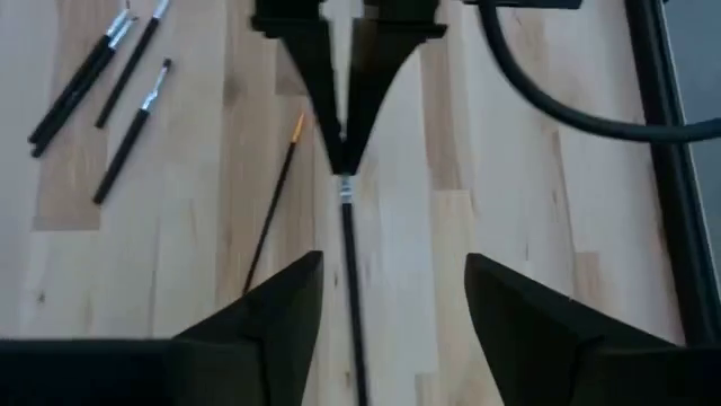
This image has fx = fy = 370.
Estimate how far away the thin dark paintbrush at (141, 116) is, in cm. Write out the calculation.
Actual span ~ 13.0 cm
Opposite edges: (97, 203), (171, 61)
Span in pixels = sqrt((171 - 97)**2 + (203 - 61)**2) = 160 px
Distance from the camera = focal length * actual span / span in pixels = 370 * 13.0 / 160 = 30.1 cm
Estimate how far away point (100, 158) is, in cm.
28.8
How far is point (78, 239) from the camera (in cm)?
27.6
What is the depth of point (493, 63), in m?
0.348
